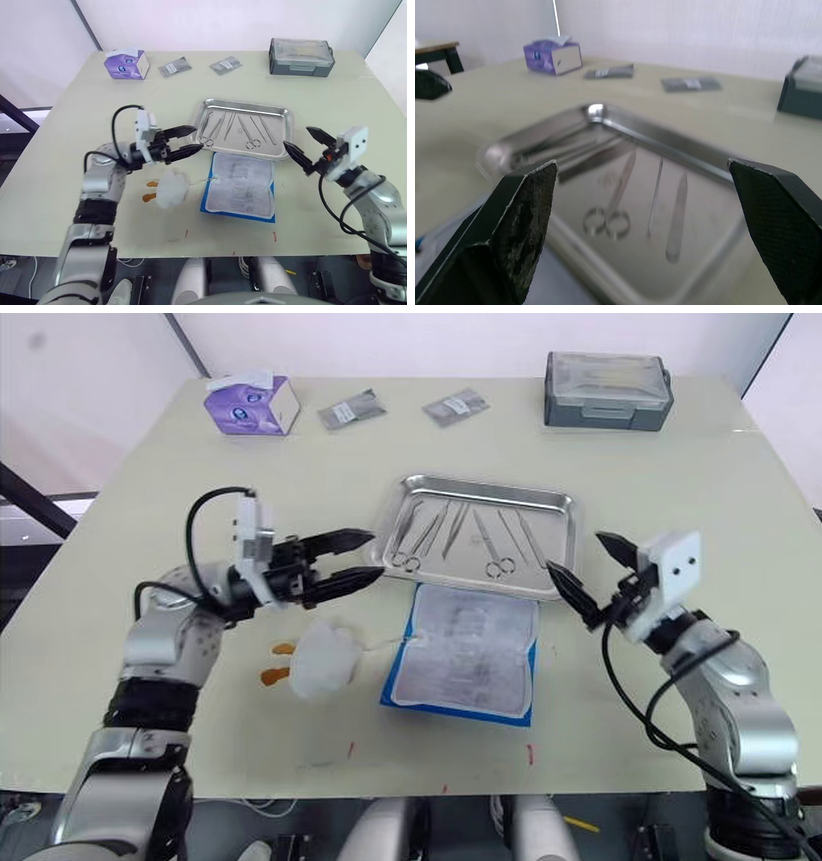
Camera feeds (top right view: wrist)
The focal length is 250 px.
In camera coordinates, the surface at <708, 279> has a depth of 175 mm.
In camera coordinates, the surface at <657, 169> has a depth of 302 mm.
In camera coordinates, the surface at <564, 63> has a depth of 633 mm.
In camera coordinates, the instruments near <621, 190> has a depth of 275 mm.
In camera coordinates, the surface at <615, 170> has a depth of 306 mm.
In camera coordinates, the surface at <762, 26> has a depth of 583 mm.
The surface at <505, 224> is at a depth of 61 mm.
